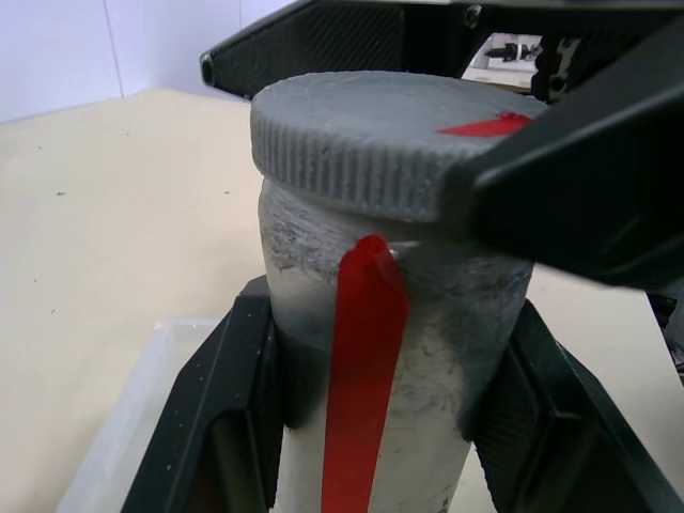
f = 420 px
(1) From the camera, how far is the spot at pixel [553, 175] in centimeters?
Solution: Approx. 5.1 centimetres
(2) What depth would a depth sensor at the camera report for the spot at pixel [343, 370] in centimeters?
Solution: Approx. 6.0 centimetres
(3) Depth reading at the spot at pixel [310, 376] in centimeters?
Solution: Approx. 6.7 centimetres
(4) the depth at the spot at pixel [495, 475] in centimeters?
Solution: Approx. 7.0 centimetres
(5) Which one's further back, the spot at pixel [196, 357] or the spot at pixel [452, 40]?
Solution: The spot at pixel [452, 40]
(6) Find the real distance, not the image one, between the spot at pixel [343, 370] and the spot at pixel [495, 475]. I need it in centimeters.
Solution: Approx. 3.4 centimetres
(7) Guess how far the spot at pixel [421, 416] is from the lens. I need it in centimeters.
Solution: Approx. 6.6 centimetres
